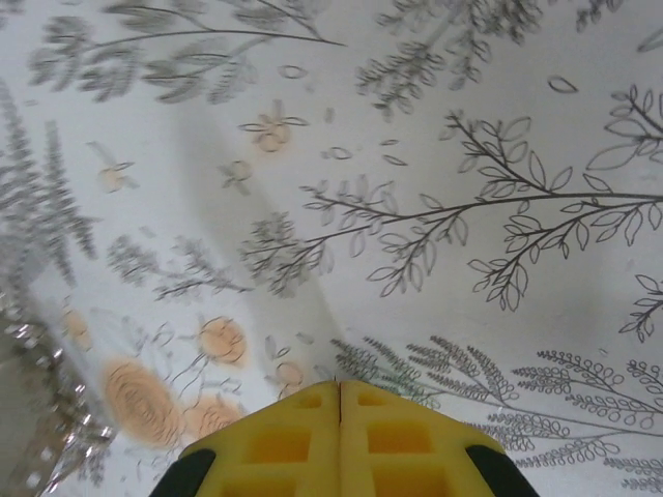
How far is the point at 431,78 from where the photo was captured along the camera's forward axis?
0.090 m

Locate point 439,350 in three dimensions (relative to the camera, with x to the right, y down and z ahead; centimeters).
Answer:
(2.8, 2.7, 10.7)

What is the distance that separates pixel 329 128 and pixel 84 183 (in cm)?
9.4

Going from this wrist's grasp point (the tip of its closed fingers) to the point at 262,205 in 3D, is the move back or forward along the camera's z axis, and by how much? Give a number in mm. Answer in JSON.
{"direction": "forward", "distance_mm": 22}

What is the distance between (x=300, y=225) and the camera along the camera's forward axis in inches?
4.41

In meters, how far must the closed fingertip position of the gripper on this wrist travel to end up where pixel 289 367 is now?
0.037

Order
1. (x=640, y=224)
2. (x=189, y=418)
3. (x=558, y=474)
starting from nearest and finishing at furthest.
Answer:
(x=640, y=224) → (x=558, y=474) → (x=189, y=418)

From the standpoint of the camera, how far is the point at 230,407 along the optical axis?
142mm

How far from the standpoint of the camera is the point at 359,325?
113 mm

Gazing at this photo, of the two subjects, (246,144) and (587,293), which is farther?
(246,144)

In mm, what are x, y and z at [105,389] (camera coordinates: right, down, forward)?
(-96, 59, 167)

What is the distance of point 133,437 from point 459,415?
0.450ft

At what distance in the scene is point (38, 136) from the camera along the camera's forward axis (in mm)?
142

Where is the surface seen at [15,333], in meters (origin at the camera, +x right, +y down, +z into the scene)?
(-0.141, 0.038, 0.176)

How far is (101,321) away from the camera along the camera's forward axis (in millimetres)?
156

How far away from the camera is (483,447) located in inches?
2.46

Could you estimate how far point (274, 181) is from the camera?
4.40 inches

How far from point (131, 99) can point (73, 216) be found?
53 mm

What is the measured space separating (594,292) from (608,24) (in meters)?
0.054

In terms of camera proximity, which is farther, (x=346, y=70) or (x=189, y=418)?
(x=189, y=418)

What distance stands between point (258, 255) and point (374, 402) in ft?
0.189

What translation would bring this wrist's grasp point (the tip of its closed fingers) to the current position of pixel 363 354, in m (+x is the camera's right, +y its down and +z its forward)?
(0.007, -0.005, 0.022)

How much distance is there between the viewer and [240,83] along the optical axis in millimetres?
107

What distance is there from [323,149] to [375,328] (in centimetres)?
5.0

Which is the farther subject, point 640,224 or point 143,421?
point 143,421

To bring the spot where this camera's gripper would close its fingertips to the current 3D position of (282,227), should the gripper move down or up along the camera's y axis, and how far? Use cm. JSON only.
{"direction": "up", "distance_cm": 4.1}

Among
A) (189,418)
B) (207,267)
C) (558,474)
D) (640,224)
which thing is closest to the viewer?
(640,224)
